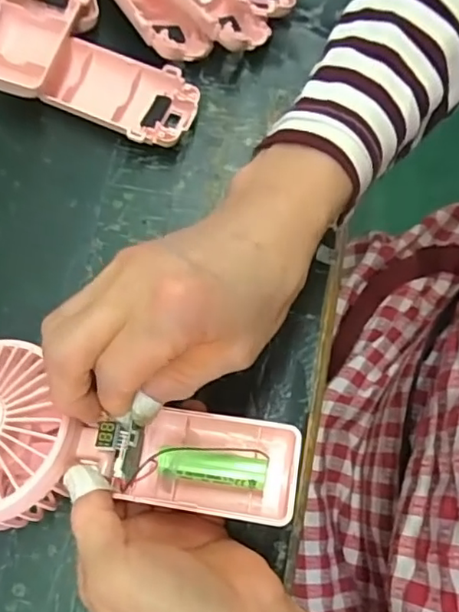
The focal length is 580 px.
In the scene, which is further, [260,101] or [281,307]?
[260,101]

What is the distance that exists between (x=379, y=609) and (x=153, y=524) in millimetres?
173

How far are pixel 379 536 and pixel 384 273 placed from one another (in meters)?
0.171

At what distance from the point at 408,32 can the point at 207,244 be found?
128 millimetres

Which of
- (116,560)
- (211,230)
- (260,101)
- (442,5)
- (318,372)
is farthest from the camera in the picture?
(260,101)

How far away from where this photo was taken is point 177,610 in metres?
0.192

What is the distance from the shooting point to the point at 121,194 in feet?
1.184

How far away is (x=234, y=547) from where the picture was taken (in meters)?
0.245

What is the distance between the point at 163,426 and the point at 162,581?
0.265 feet

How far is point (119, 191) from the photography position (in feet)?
1.186

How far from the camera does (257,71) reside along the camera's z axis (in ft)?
1.312

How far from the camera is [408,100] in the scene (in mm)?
273

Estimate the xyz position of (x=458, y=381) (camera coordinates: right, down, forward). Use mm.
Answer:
(94, 32, 249)

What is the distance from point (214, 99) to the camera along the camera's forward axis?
0.388 meters

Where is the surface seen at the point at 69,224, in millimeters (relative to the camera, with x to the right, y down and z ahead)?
(-96, -47, 352)

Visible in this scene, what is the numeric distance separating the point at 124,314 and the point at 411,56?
16.6cm

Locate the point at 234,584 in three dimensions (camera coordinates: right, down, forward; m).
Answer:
(0.002, 0.109, 0.216)

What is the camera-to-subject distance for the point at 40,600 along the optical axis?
0.890 ft

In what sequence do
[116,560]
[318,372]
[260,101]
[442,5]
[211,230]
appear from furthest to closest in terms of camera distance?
[260,101]
[318,372]
[442,5]
[211,230]
[116,560]

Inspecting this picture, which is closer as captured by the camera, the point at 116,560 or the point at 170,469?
the point at 116,560

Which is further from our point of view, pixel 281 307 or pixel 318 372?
pixel 318 372

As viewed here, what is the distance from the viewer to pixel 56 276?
33.7cm

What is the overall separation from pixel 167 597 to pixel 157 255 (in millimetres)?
127
